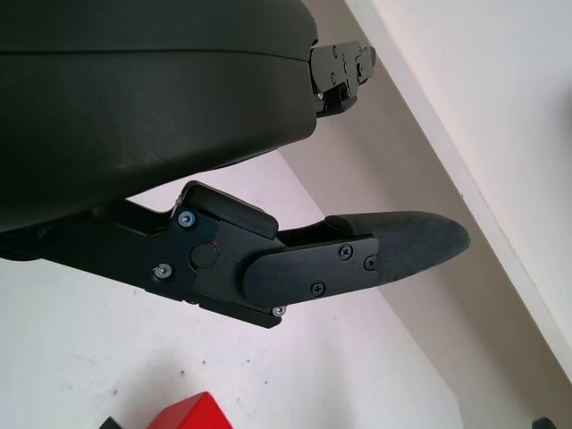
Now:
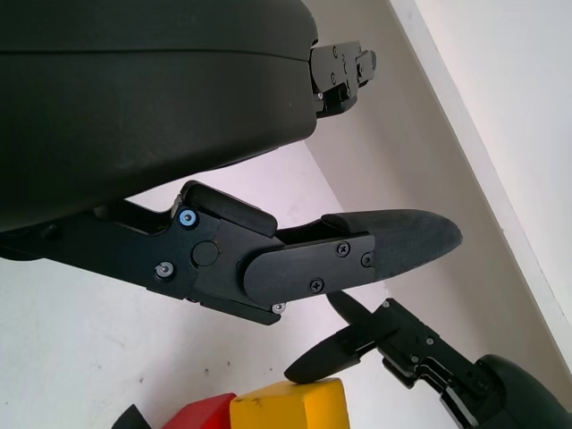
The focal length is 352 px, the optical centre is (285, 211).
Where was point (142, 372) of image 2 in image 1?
[115, 384]
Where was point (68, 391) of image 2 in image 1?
[38, 415]
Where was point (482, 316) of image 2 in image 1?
[452, 283]
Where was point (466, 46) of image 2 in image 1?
[413, 22]
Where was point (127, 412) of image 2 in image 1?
[105, 424]
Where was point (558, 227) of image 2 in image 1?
[514, 192]
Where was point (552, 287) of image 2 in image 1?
[512, 249]
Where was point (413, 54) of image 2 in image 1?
[362, 34]
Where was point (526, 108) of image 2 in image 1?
[476, 80]
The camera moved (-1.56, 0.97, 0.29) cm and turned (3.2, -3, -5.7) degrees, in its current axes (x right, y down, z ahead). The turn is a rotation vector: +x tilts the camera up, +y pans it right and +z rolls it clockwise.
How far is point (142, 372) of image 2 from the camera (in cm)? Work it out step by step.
Match in image 1: (115, 384)
Lens distortion: small
Corrected for the turn = (115, 384) rotated by (-3.2, 3, 5.7) degrees = (116, 387)
Disparity in x = 116 − 142 = -26 px
Pixels from centre = 116 − 285 = -169 px
Depth = (focal length × move right − pixels from centre × move ahead) ÷ disparity = (352 × (-1.56) − (-169) × 0.29) ÷ (-26) = (-549.12 − (-49.01)) ÷ (-26) = -500.11 ÷ (-26) = 19.2 cm
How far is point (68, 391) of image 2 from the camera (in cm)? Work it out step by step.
Match in image 1: (38, 415)
Lens distortion: small
Corrected for the turn = (38, 415) rotated by (-3.2, 3, 5.7) degrees = (38, 409)
Disparity in x = 38 − 68 = -30 px
Pixels from centre = 38 − 285 = -247 px
Depth = (focal length × move right − pixels from centre × move ahead) ÷ disparity = (352 × (-1.56) − (-247) × 0.29) ÷ (-30) = (-549.12 − (-71.63)) ÷ (-30) = -477.49 ÷ (-30) = 15.9 cm
